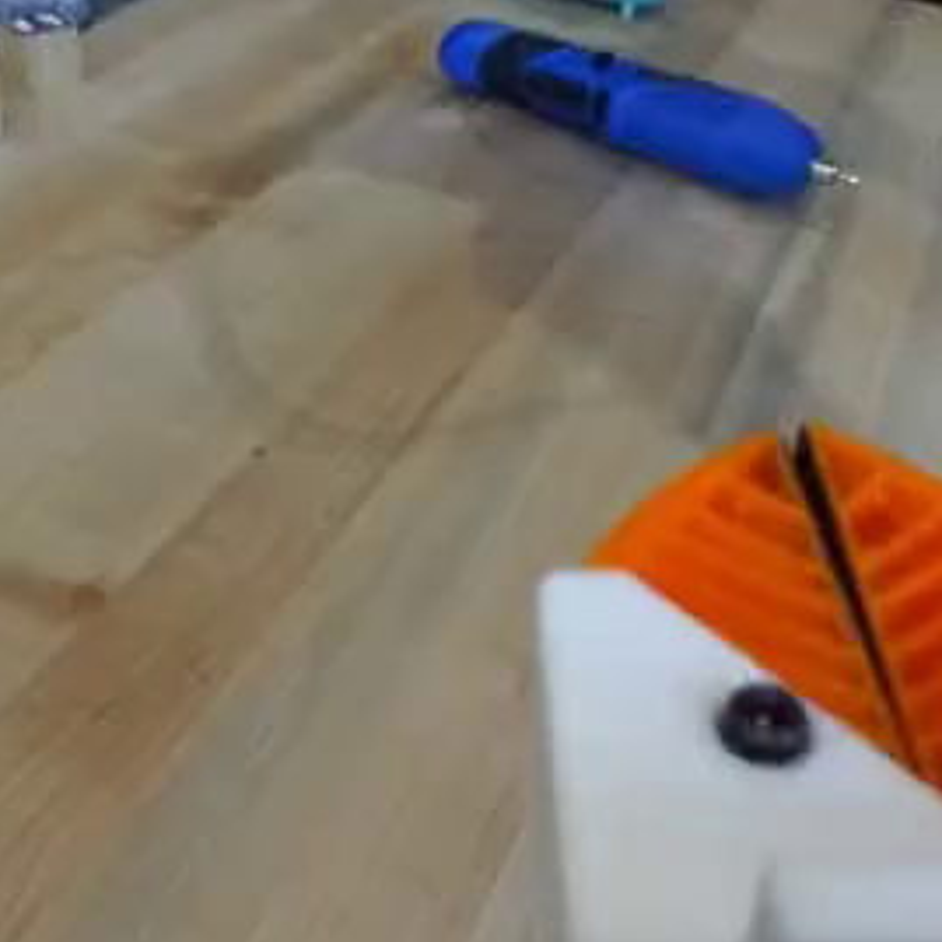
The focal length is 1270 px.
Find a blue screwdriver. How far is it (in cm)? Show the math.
Pixel: (628, 106)
Endpoints: (621, 151), (648, 68)
Span in the image = sqrt((648 - 621)**2 + (151 - 68)**2) = 87 px
Real span ~ 4.2 cm
Distance from the camera = focal length * real span / span in the image = 1270 * 4.2 / 87 = 61.3 cm
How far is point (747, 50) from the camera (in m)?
0.79
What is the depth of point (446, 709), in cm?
35.5
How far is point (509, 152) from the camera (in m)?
0.64
